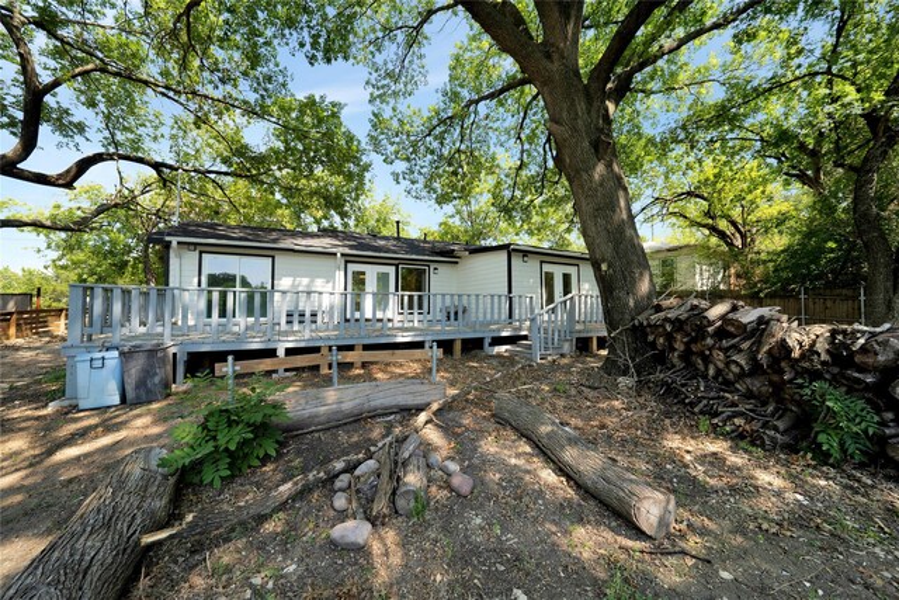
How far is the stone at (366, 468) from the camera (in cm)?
279.3
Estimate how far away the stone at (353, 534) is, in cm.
220.7
